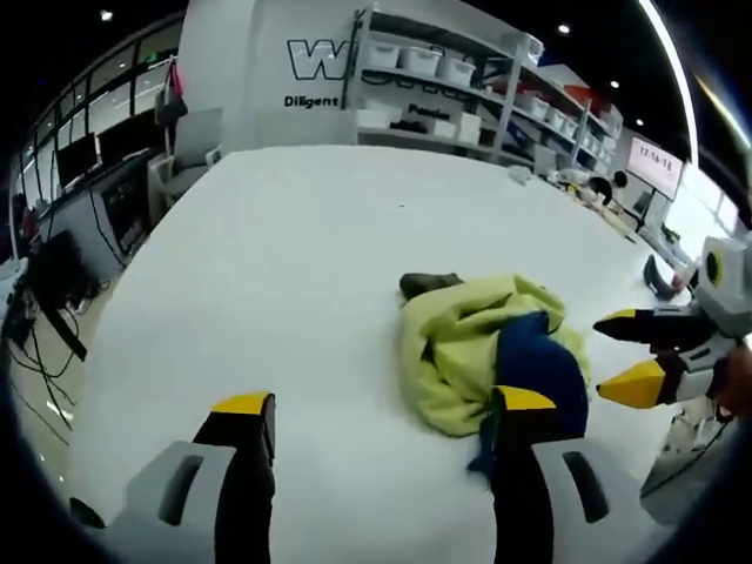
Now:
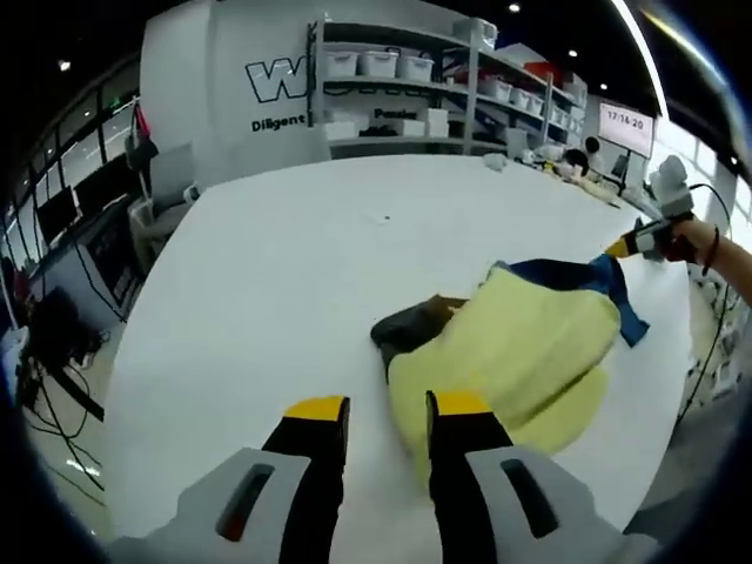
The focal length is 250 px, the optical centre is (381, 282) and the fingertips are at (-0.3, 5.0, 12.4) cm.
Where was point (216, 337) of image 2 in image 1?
[209, 294]
